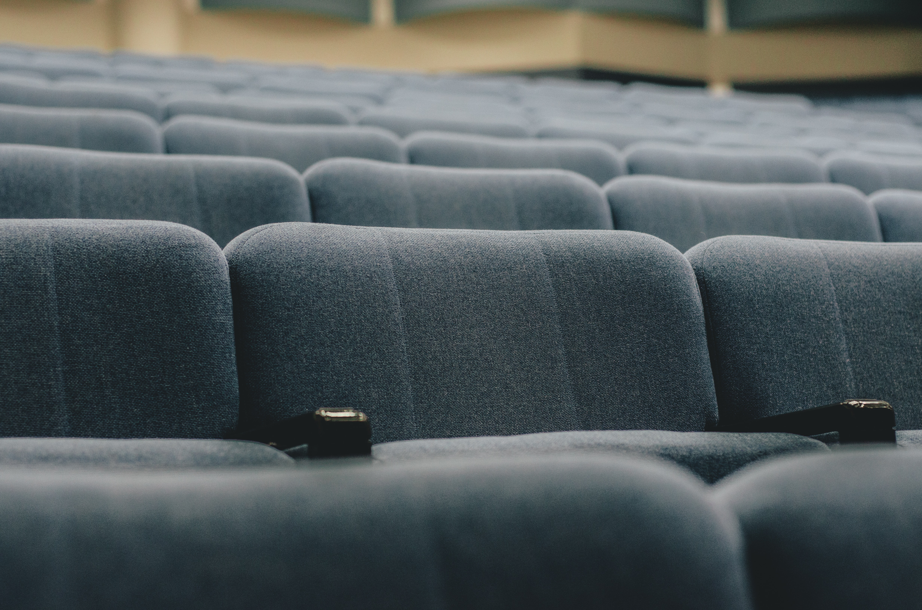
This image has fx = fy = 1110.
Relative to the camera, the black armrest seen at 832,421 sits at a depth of 109 centimeters.
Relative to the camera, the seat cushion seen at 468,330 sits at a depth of 118 centimeters.
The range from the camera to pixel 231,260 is 113 centimeters.
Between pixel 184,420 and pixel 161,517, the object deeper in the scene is pixel 184,420.
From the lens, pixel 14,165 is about 149 centimeters away.
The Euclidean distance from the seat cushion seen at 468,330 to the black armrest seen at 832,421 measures 38 centimeters.
